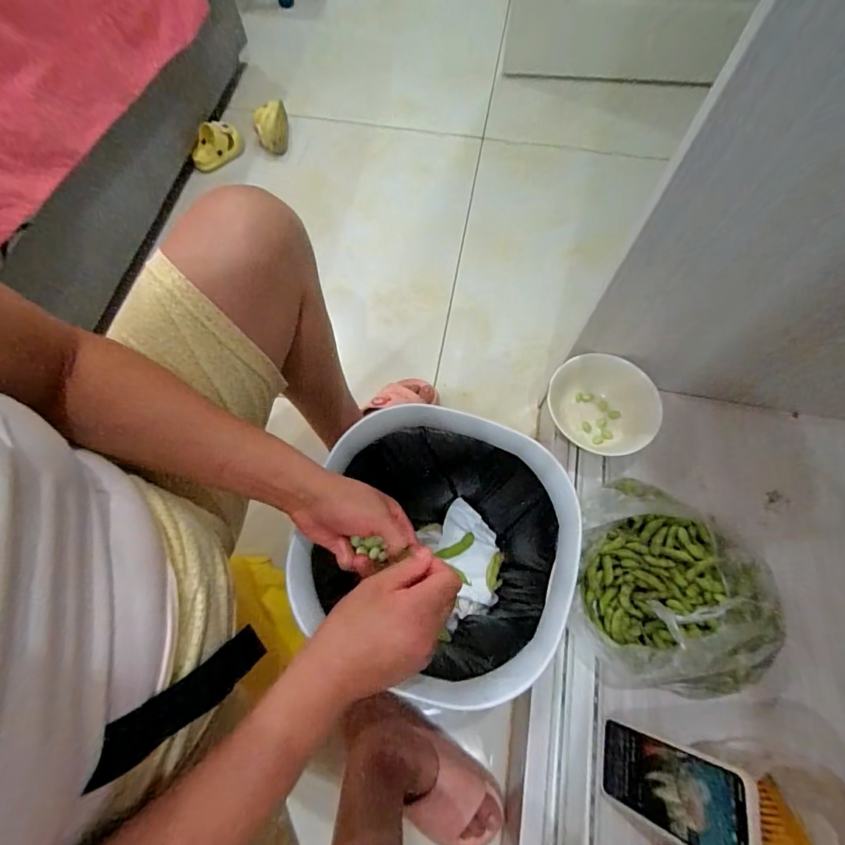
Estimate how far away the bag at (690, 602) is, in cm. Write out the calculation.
Endpoints: (639, 479), (639, 689)
Real span ≈ 25.5 cm
Span in the image = 689 − 479 = 210 px
Focal length ≈ 440 px
Depth = focal length × real span ÷ span in the image = 440 × 25.5 ÷ 210 = 53.4 cm
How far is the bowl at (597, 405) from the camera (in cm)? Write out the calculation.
Endpoints: (546, 405), (662, 405)
Real span ≈ 16.9 cm
Span in the image = 662 − 546 = 116 px
Depth = focal length × real span ÷ span in the image = 440 × 16.9 ÷ 116 = 64.1 cm
